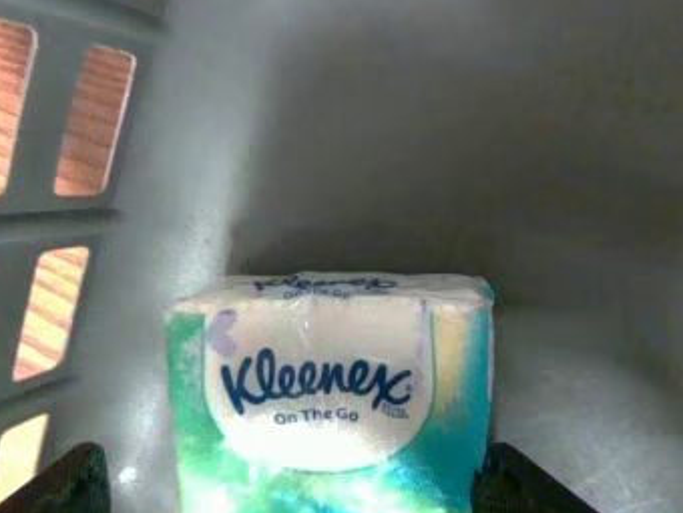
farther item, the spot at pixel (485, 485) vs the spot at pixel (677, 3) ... The spot at pixel (677, 3).
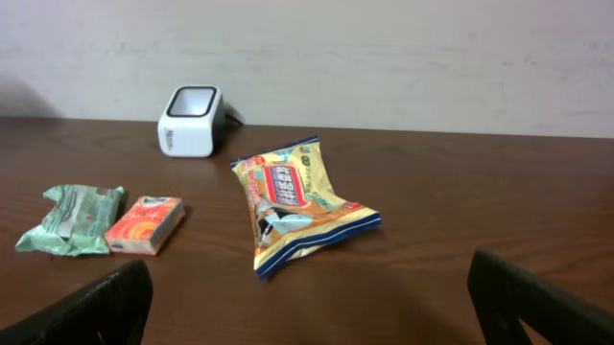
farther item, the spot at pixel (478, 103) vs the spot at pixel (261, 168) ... The spot at pixel (478, 103).
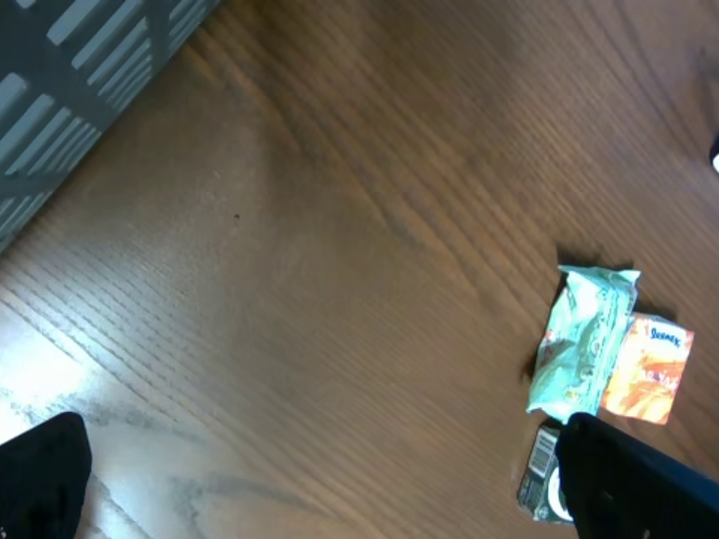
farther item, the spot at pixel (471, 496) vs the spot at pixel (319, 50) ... The spot at pixel (471, 496).
